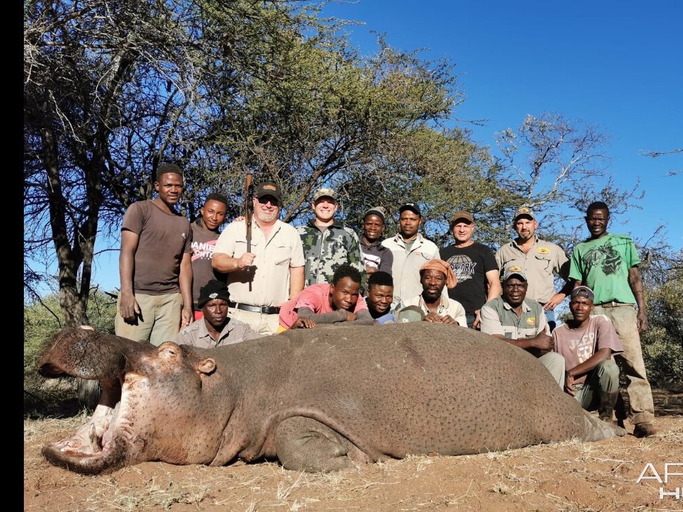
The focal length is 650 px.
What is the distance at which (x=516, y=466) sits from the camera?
4455mm

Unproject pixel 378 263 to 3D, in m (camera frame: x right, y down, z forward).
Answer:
(0.44, 0.09, 7.84)

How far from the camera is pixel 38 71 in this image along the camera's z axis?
9.17 meters

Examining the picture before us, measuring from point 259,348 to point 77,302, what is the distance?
745 cm

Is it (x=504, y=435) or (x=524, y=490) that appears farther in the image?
(x=504, y=435)

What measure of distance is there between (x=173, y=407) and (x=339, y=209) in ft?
30.3

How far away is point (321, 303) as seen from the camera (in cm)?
668

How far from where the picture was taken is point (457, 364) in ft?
16.9

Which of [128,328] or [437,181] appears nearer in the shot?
[128,328]

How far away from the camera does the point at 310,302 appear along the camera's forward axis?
663 cm

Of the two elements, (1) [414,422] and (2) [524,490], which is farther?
(1) [414,422]

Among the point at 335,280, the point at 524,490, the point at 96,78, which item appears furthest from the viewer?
the point at 96,78

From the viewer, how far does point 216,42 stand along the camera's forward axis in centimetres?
1051

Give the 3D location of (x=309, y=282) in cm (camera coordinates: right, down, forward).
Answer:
(-36, 30, 756)

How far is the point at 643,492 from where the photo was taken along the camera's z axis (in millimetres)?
3925

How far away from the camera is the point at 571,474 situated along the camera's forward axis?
4217 millimetres

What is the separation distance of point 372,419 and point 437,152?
10.5 metres

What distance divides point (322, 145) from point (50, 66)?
533cm

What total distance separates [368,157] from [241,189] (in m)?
2.92

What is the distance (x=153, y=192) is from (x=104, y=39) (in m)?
3.23

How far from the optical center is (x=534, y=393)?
5.34m

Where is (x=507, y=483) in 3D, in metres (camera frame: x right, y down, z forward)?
(1.04, 1.43, 4.07)

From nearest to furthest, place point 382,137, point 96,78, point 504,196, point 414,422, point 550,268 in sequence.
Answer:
point 414,422 → point 550,268 → point 96,78 → point 382,137 → point 504,196
